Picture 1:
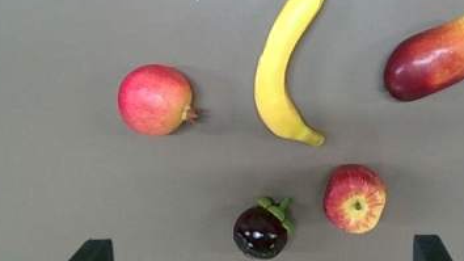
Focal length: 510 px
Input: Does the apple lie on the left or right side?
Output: right
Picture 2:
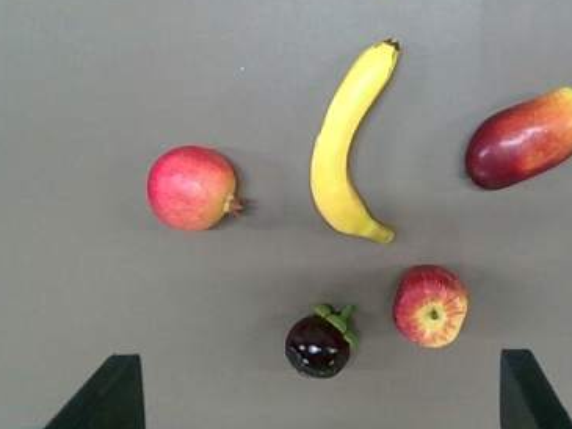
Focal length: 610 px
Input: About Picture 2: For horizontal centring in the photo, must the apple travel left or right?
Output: left
